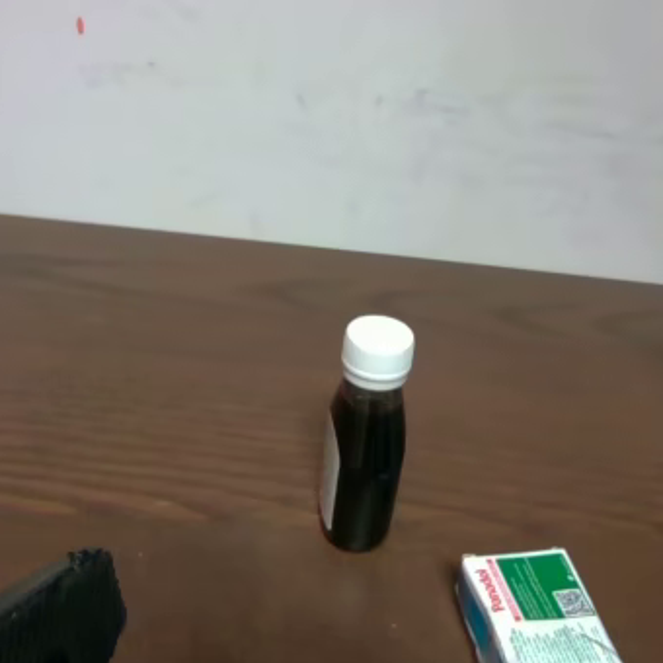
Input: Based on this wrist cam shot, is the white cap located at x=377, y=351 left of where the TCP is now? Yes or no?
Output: Yes.
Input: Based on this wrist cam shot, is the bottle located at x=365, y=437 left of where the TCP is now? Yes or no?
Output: Yes.
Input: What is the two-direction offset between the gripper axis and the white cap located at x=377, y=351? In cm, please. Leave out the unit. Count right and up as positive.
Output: [-1, -4]
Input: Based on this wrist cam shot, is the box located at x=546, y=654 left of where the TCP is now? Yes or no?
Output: No.
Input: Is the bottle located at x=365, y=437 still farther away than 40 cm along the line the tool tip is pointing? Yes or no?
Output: No.
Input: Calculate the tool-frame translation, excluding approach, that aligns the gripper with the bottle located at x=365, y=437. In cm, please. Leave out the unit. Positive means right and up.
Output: [-2, -8]
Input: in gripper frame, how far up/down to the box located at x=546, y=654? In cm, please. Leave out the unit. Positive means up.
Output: -14
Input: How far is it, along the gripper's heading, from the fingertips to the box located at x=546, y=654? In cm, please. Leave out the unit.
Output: 10
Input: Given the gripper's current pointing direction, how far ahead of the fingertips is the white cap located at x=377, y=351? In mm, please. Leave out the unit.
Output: 162
